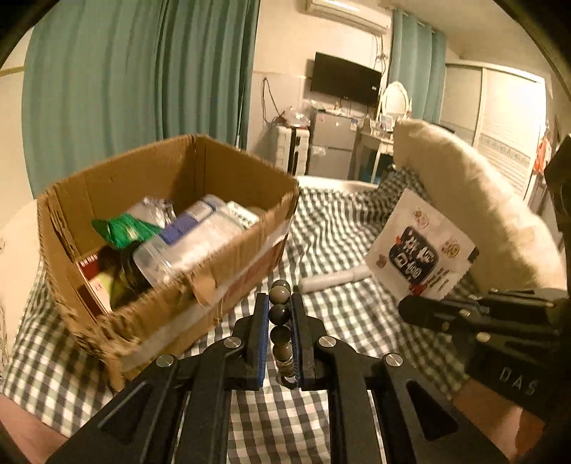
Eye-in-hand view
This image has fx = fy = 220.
From the viewpoint of this photo, the spot at pixel [141, 95] is 125.1 cm away.
Of the spot at pixel [325, 409] and the spot at pixel [152, 298], the camera is farther from the spot at pixel [325, 409].
From the spot at pixel [141, 95] to the spot at pixel [458, 171] it is 207.9 cm.
Of the pair the spot at pixel [365, 66] and the spot at pixel [458, 171], the one farther out is the spot at pixel [365, 66].
